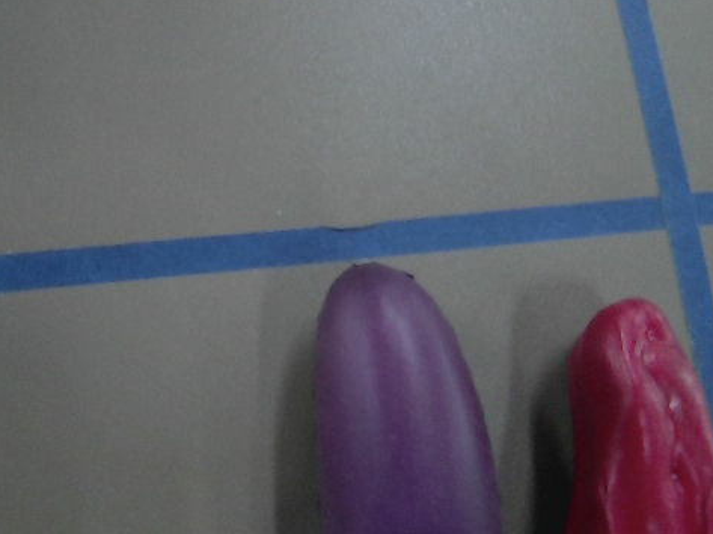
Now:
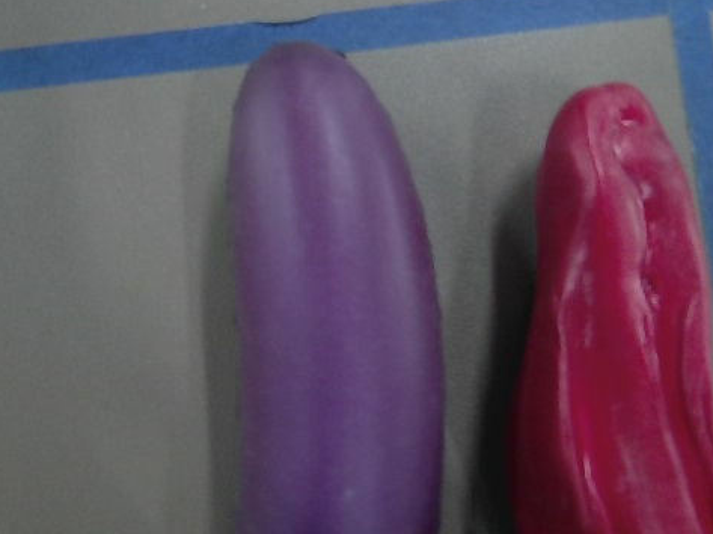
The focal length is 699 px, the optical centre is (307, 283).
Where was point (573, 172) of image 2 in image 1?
[610, 380]
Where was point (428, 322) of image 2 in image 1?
[497, 513]
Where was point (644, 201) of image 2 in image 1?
[669, 405]
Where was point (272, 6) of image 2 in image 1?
[338, 214]
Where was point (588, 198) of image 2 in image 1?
[626, 403]
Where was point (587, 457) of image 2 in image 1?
out of view
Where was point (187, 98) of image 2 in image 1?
[264, 293]
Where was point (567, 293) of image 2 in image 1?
[611, 485]
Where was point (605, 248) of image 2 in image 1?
[640, 447]
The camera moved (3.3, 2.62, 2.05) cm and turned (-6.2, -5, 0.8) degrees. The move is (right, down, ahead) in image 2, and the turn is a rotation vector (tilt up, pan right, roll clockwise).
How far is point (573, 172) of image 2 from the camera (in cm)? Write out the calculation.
In image 1: (610, 380)
Lens distortion: small
With the camera's turn undone = (610, 380) rotated by (6.2, 5, -0.8) degrees = (683, 301)
Disparity in y = 301 - 172 = 129 px
Pixels from centre = 301 - 283 = 18 px
Depth = (focal length * move down - pixels from centre * move ahead) / disparity = (699 * 2.62 - 18 * 2.05) / 129 = (1831.38 - 36.9) / 129 = 1794.48 / 129 = 13.9 cm
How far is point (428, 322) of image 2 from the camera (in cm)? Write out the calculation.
In image 1: (497, 513)
Lens distortion: small
With the camera's turn undone = (497, 513) rotated by (6.2, 5, -0.8) degrees = (560, 434)
Disparity in x = 560 - 428 = 132 px
Pixels from centre = 560 - 307 = 253 px
Depth = (focal length * move right - pixels from centre * move ahead) / disparity = (699 * 3.3 - 253 * 2.05) / 132 = (2306.7 - 518.65) / 132 = 1788.05 / 132 = 13.5 cm
